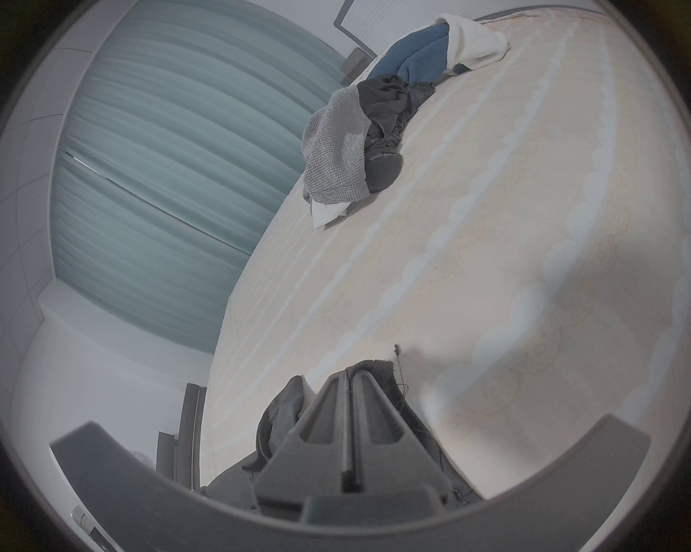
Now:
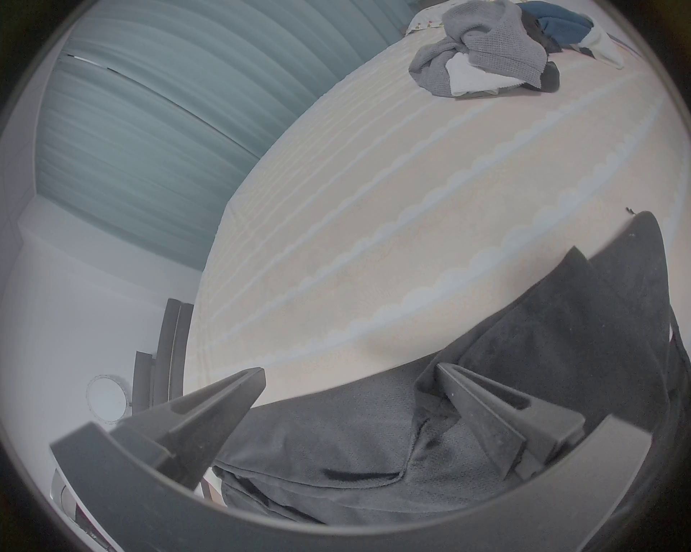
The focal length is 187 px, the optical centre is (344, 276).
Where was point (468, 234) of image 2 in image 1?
[295, 370]
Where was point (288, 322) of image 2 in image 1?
[243, 414]
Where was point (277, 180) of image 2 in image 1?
[249, 293]
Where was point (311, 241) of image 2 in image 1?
[253, 359]
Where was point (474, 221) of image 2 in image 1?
[299, 361]
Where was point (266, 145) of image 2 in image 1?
[253, 242]
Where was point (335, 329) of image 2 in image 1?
[256, 421]
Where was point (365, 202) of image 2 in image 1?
[271, 335]
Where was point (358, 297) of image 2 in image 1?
[262, 403]
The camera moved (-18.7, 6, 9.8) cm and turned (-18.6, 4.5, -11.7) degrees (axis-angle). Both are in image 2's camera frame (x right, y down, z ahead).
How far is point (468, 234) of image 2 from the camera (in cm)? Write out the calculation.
In image 1: (295, 370)
Lens distortion: too large to triangulate
Depth ≈ 12.7 cm
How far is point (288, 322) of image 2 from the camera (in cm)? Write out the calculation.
In image 1: (243, 414)
Lens distortion: too large to triangulate
Depth ≈ 22.6 cm
